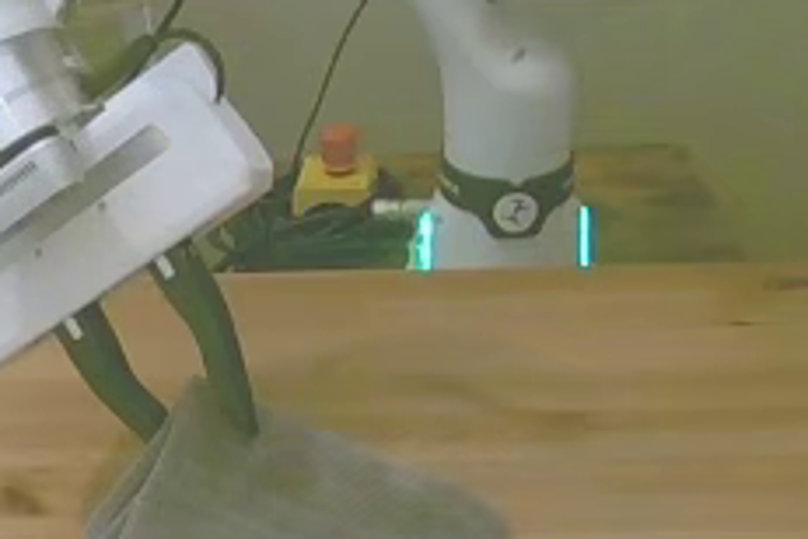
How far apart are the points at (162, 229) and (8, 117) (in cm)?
9.0
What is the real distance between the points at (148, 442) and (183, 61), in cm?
19.2
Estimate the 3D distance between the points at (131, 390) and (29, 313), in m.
0.065
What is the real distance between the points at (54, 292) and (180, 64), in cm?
13.1
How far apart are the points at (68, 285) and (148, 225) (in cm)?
5.5
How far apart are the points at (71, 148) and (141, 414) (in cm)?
13.8
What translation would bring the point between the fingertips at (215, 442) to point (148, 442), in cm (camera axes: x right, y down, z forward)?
-3.4, 0.0, 0.0
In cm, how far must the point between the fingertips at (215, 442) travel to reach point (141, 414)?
4.0
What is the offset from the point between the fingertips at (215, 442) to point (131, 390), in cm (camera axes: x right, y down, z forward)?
-4.3, -2.7, 0.2
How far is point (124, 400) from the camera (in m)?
0.709
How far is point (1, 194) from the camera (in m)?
0.689
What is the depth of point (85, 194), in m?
0.687
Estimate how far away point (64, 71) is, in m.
0.678
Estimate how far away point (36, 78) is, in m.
0.668
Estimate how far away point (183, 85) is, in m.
0.657
